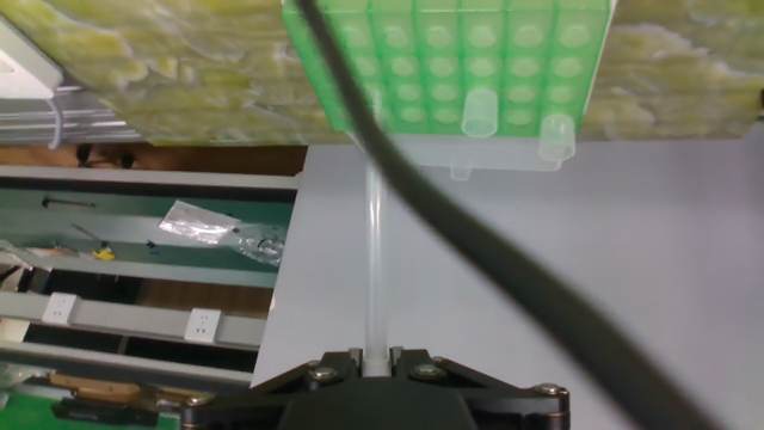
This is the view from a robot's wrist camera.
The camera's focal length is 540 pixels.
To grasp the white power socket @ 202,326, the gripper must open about 8 centimetres.
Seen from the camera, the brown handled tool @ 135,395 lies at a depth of 131 centimetres.
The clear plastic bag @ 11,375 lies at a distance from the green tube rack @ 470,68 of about 179 centimetres.
